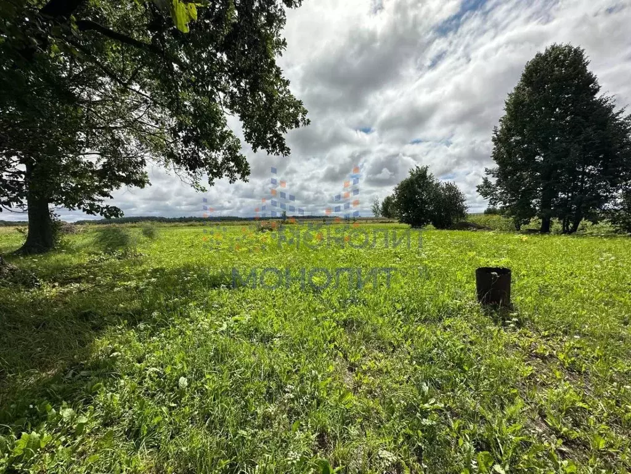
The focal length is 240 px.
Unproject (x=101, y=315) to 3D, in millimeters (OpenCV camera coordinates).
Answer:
(-3453, 1257, 3793)

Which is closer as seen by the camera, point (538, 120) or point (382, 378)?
point (382, 378)

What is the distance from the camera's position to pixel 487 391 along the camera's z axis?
7.57 ft

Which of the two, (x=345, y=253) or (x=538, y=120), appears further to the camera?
(x=538, y=120)

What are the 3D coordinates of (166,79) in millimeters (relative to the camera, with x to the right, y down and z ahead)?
(-3288, -3464, 5176)

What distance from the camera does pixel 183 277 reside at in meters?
5.90

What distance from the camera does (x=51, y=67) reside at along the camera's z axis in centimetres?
374

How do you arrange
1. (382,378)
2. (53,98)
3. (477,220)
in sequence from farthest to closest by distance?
(477,220), (53,98), (382,378)

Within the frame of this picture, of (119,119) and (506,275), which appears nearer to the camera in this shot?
(506,275)

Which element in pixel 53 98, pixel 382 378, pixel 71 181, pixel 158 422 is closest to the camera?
pixel 158 422

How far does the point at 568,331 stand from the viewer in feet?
11.1

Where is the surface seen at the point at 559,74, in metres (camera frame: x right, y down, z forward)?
(19.13, -12.67, 18.42)

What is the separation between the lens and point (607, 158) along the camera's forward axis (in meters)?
17.4

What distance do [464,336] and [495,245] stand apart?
988cm

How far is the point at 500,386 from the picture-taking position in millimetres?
2338

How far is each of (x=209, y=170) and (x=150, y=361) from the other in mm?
6612

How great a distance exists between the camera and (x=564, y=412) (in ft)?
6.89

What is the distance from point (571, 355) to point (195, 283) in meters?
6.32

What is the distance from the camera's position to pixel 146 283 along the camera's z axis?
5.37 meters

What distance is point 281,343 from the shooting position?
305 centimetres

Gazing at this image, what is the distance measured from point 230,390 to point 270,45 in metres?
7.57

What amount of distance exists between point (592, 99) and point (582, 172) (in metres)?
5.54

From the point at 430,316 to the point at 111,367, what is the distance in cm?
425
